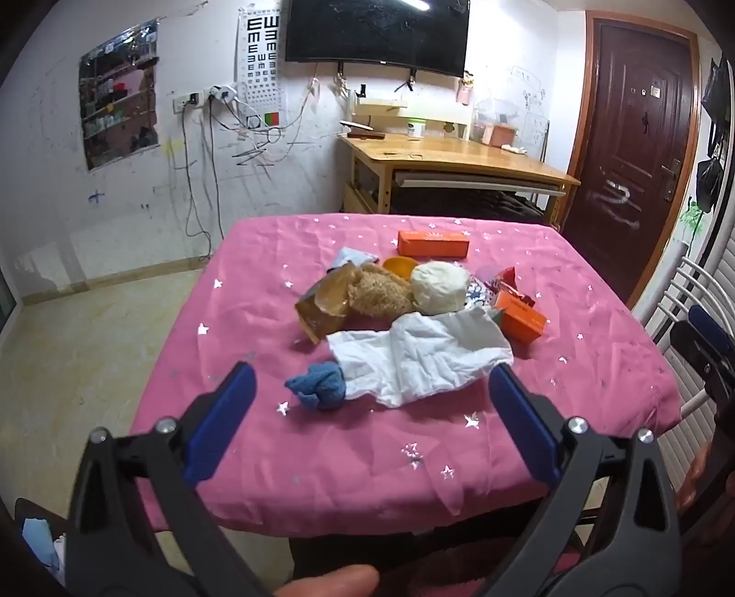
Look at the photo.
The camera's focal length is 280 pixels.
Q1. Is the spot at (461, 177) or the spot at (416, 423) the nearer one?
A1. The spot at (416, 423)

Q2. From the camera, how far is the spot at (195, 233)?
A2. 140.5 cm

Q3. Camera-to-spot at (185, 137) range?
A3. 107.3 cm

